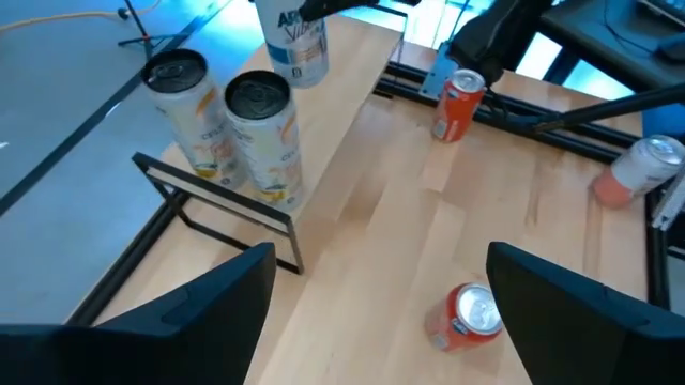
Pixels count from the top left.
<question>How far are the fingers' ends from the white can at (293, 36)?</question>
<answer>Looks like 24.9 centimeters.</answer>
<question>How far is the red can at (462, 325) laterally from where the fingertips are?</question>
<answer>From here, 11.4 centimeters to the right.</answer>
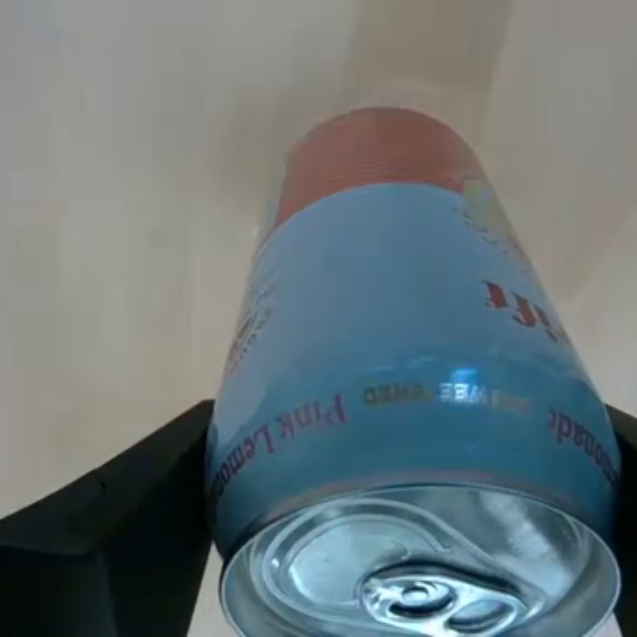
<question>How far are the fingers' ends from the can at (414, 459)?</question>
<answer>Looks like 4.3 centimeters.</answer>
